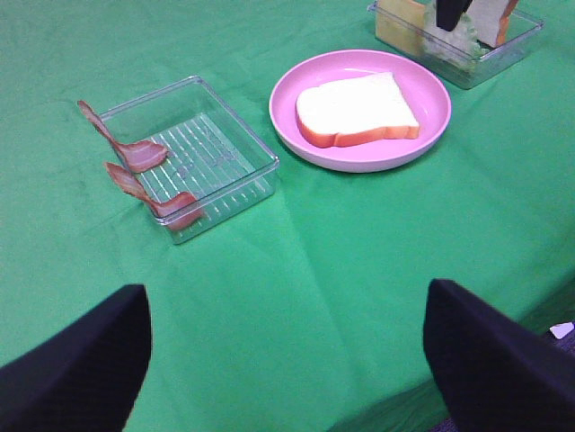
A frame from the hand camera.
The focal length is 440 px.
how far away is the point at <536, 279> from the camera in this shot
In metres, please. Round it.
Seen from the camera, the point at <536, 279> lies at a depth of 0.41 m.
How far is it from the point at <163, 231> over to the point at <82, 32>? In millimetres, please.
The 3D distance between the point at <163, 231> and the point at <82, 32> comes to 461 mm.
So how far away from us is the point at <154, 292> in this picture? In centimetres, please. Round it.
Seen from the camera, the point at <154, 292> lies at a depth of 41 cm.
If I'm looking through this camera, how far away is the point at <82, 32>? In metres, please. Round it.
Relative to the camera, the point at <82, 32> sits at a depth of 0.73 m.
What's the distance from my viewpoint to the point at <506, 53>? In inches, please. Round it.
The point at <506, 53> has a depth from the camera of 22 in.
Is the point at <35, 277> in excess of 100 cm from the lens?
nope
